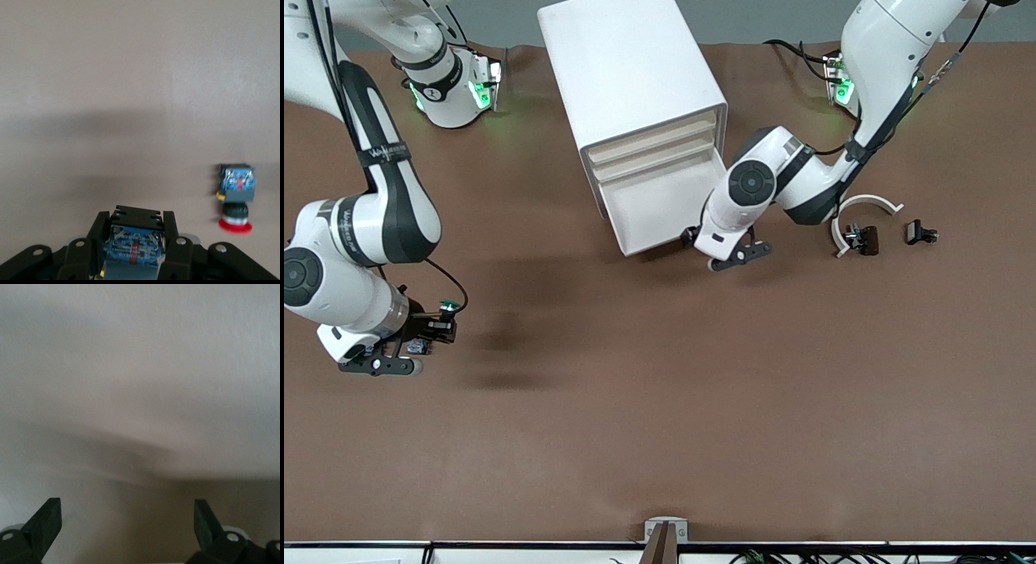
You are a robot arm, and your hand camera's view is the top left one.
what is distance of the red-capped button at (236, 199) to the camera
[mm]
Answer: 247
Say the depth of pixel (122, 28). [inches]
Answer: 10.1
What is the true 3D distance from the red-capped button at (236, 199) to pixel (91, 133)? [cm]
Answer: 18.6
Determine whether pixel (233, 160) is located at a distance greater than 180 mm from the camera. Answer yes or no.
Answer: Yes.
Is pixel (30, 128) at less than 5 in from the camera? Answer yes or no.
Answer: No.
